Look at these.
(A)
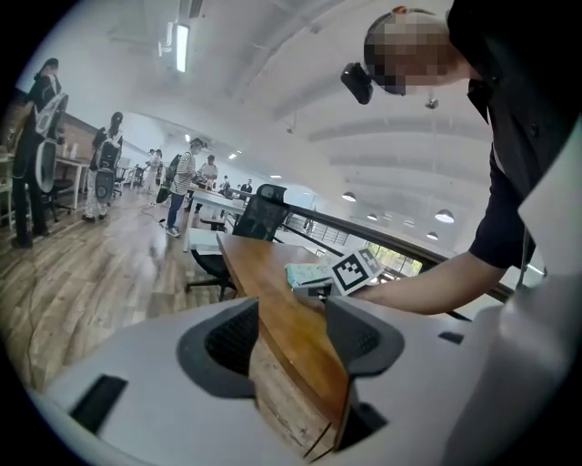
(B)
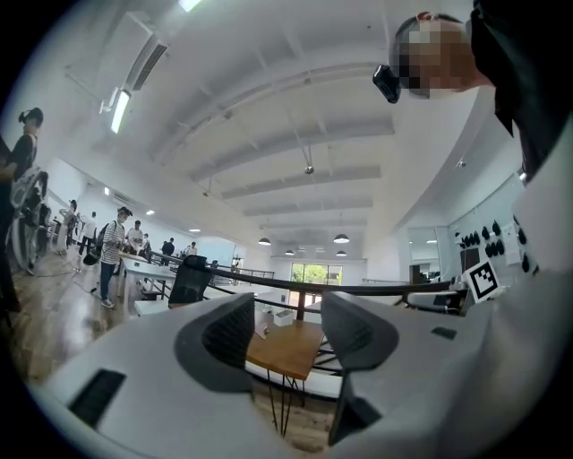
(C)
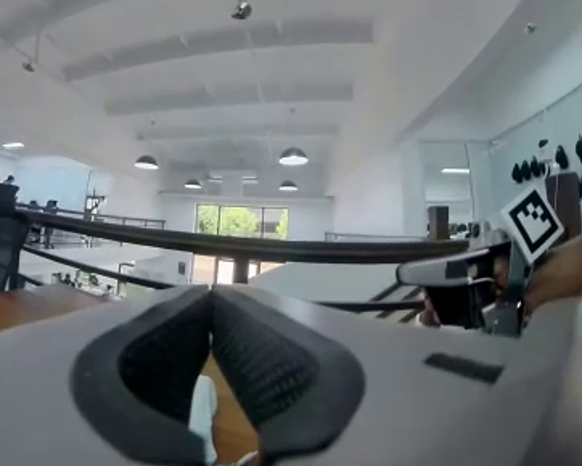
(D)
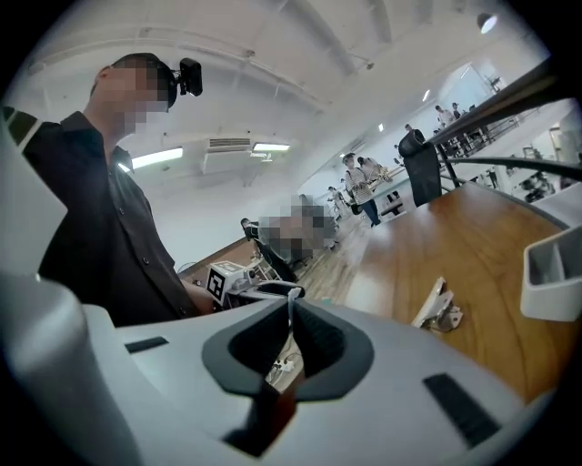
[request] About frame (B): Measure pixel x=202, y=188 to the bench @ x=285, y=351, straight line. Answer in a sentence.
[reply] My estimate is 16.6 feet.
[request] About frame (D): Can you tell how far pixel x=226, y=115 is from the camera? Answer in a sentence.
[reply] The camera is 6.5 feet from pixel x=226, y=115.
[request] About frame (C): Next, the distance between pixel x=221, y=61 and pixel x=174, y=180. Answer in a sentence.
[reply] My estimate is 11.4 feet.
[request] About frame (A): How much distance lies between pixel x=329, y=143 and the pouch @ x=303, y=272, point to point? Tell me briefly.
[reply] Straight line: 15.5 feet.
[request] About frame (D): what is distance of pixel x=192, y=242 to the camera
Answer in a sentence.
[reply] The depth is 8.5 feet.
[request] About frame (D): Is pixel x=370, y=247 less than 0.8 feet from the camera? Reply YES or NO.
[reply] NO
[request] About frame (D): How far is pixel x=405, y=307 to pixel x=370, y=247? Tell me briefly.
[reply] Estimated: 1.3 feet.
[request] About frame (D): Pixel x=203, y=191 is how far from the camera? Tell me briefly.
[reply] Depth: 10.3 feet.
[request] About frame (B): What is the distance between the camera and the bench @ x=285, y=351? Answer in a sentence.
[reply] Its depth is about 1.6 feet.
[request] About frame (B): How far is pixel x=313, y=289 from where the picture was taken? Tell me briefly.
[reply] Roughly 3.5 feet.
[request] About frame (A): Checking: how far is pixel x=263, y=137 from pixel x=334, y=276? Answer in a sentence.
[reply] It's about 14.3 feet.
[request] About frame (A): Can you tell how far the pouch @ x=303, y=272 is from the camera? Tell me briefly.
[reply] 1.6 feet.
